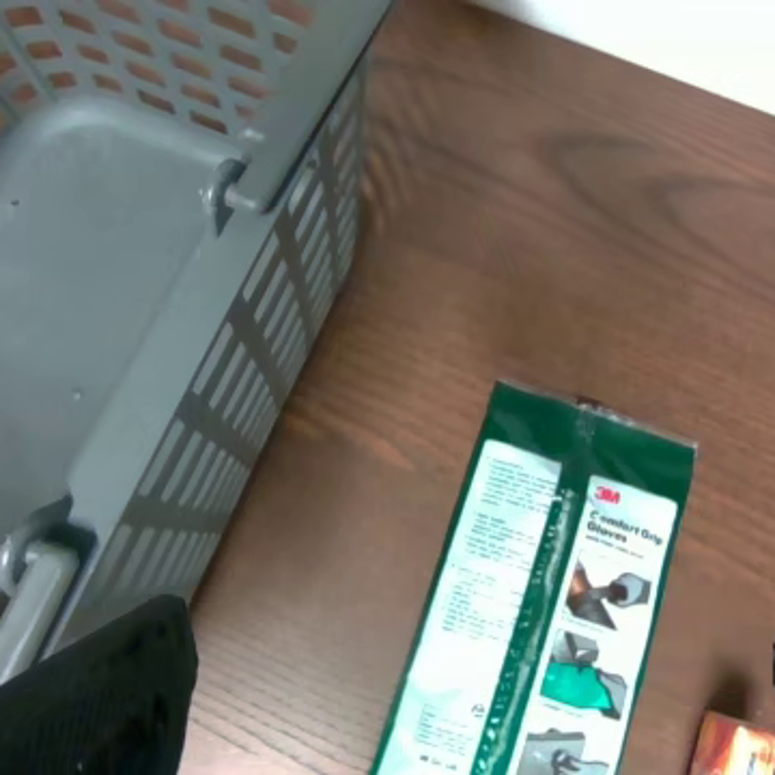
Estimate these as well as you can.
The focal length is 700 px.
**Question:** What's the lateral misalignment of the green packet at pixel <522, 681> relative to the jaws in centimetres?
**Answer:** right: 2.4

**Question:** Tell me whether the jaws would still fall short of the green packet at pixel <522, 681> once pushed 10 cm along their axis.
**Answer:** yes

**Question:** What up/down adjustment of the end effector, in its own frame, centers it on the green packet at pixel <522, 681> in centimetres?
**Answer:** down: 25.8

